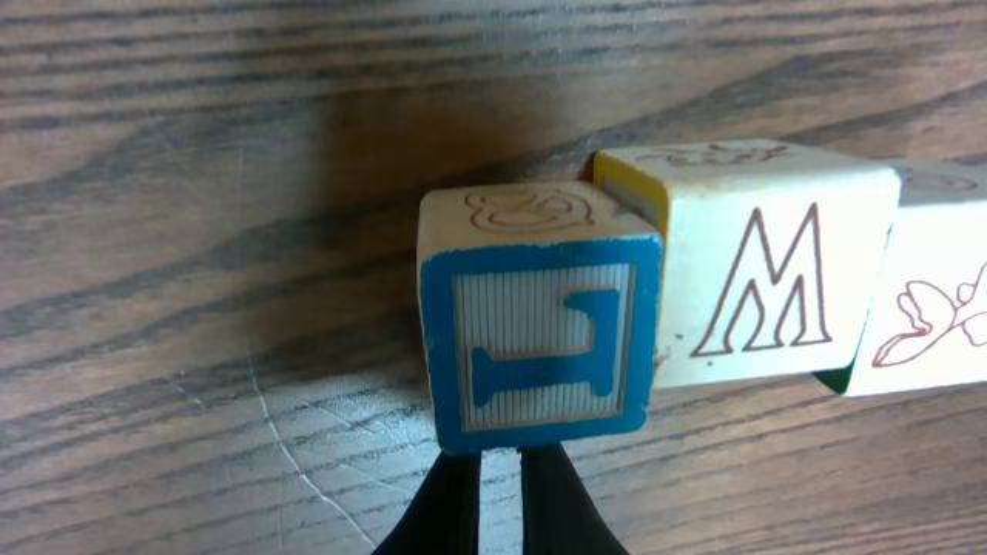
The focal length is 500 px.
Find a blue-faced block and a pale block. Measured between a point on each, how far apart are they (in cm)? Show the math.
Blue-faced block: at (537, 335), depth ~ 6.3 cm
Pale block: at (939, 293), depth ~ 6.9 cm
Offset in the image plane ~ 5.6 cm
Depth offset = 6.9 - 6.3 = 0.6 cm
Distance = sqrt(offset in the image plane**2 + depth offset**2) = sqrt(5.6**2 + 0.6**2) = 5.6 cm
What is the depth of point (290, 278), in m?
0.087
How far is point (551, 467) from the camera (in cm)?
7.5
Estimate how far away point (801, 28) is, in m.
0.082
